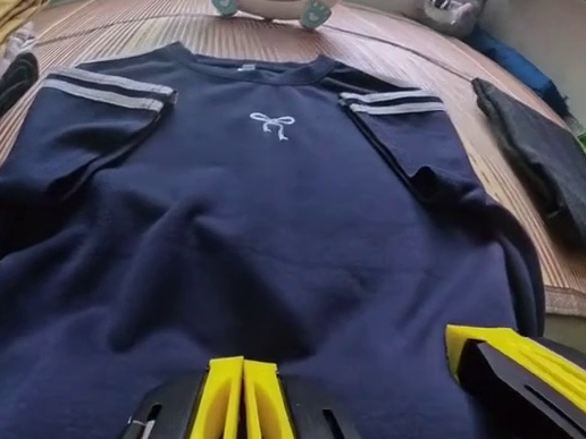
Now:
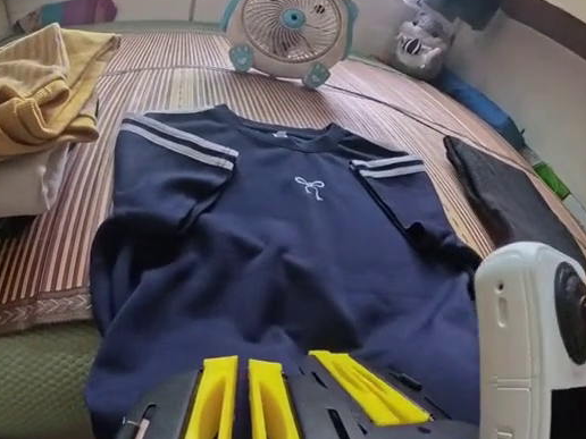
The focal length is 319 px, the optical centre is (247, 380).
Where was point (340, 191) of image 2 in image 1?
[317, 129]
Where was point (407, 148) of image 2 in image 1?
[422, 85]
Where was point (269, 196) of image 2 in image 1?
[208, 139]
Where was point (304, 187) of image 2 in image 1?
[263, 125]
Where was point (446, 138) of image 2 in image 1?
[476, 82]
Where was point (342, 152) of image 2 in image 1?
[329, 85]
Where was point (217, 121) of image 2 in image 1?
[164, 61]
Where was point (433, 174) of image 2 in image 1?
[455, 116]
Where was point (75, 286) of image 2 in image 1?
out of view
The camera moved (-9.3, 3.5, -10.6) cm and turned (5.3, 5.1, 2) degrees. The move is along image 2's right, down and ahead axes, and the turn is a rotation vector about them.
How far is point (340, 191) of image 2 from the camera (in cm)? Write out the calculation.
In image 1: (317, 129)
Lens distortion: too large to triangulate
Depth: about 39.7 cm
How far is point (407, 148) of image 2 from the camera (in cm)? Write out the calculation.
In image 1: (422, 85)
Lens distortion: too large to triangulate
Depth: about 51.8 cm
